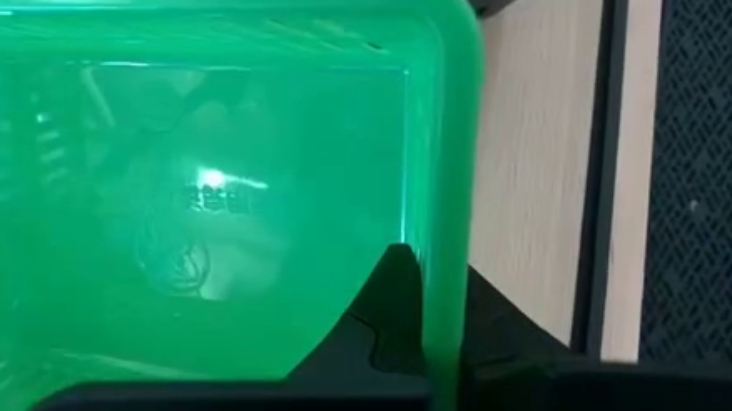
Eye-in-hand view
Which one's further back, the surface at column 9, row 395 or the surface at column 706, row 81?
The surface at column 706, row 81.
Estimate the distance between the camera and the surface at column 375, row 318.
Approximately 7.3cm.
Which is nearest the camera out of the surface at column 704, row 350 and the surface at column 57, row 296?
The surface at column 57, row 296.
Need depth of the surface at column 510, row 243 from the camera.
Approximately 21.4cm.
camera to the surface at column 657, row 308 distance pls
Approximately 52.6cm.
